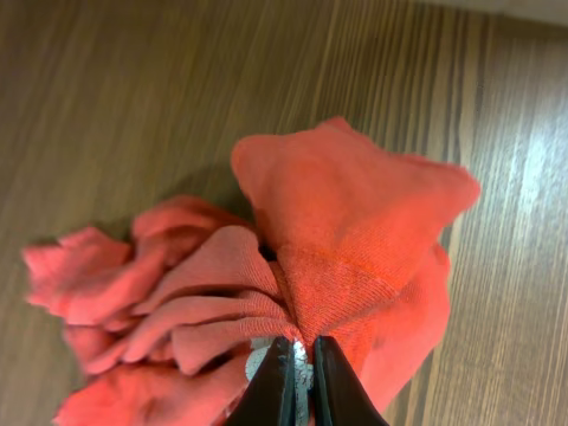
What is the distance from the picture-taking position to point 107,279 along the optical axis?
30.2 centimetres

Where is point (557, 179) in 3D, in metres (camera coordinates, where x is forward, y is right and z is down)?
(0.312, 0.236, -0.029)

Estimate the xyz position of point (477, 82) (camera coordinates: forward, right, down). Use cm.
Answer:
(33.2, 17.4, -11.8)

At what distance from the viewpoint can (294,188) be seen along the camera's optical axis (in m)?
0.232

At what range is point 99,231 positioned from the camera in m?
0.344

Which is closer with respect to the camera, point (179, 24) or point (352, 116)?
point (352, 116)

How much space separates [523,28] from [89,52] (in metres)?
0.407

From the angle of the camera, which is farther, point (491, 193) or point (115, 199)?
point (115, 199)

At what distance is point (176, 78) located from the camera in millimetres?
362

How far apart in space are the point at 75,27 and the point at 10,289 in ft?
0.817

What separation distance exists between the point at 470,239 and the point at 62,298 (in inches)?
13.18

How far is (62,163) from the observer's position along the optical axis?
36.0 cm

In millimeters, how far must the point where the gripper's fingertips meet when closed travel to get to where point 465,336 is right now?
259

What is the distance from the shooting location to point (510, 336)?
0.976 ft

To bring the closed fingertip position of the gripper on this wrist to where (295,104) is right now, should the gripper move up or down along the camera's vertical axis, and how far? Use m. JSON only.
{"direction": "up", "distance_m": 0.132}

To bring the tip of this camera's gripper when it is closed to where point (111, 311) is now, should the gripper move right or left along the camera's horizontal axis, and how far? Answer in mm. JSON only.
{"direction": "left", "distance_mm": 136}

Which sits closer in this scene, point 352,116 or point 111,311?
point 111,311

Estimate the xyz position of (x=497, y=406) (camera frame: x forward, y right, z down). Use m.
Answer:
(0.291, 0.169, 0.154)

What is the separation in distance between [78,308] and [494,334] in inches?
12.84

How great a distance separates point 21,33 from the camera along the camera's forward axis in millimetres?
385

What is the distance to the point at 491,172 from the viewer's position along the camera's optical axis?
319 mm

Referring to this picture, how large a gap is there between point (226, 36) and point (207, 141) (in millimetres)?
104

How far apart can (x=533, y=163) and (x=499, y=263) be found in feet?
0.303

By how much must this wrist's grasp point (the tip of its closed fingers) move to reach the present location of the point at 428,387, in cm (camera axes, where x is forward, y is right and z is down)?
(20.4, 10.9, 10.5)

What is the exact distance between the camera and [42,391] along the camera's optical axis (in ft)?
1.082
